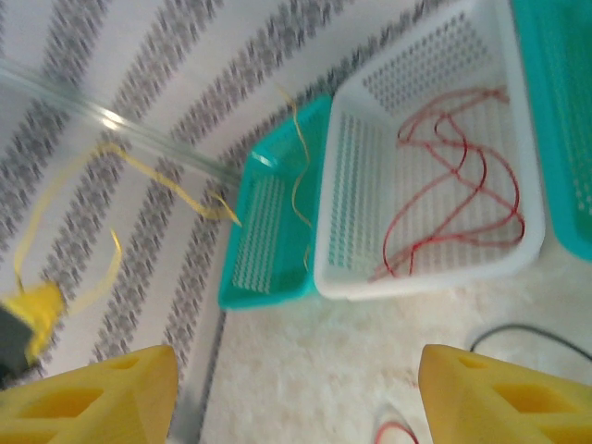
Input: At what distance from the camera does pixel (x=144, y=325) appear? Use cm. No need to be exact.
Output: About 80 centimetres
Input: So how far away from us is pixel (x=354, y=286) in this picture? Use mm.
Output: About 407 millimetres
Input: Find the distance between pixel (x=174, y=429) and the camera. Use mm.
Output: About 788 millimetres
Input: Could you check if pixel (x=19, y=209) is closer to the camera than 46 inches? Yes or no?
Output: Yes
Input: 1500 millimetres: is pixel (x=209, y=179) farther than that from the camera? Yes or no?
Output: No
